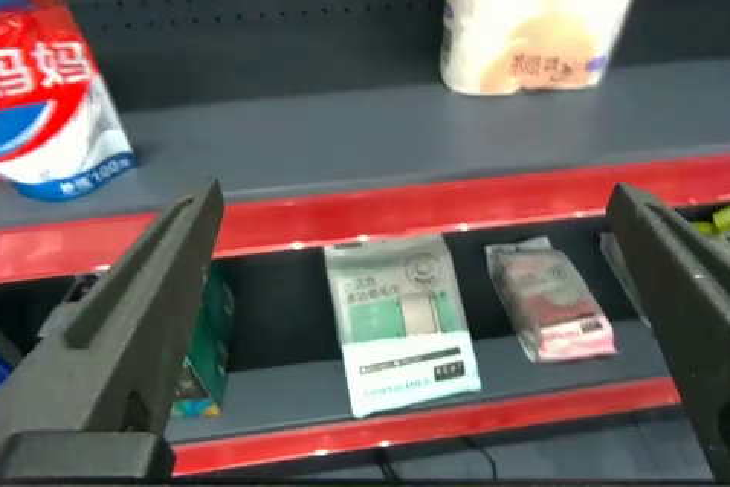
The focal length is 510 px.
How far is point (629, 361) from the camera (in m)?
0.714
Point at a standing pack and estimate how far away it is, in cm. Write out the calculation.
Location: (535, 14)
Edges: (443, 16), (625, 16)
Size in the image = 625 − 443 = 182 px
True size ≈ 15.1 cm
Distance from the camera = focal length × true size ÷ size in the image = 510 × 15.1 ÷ 182 = 42.3 cm
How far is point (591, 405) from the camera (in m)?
0.696
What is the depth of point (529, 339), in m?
0.723
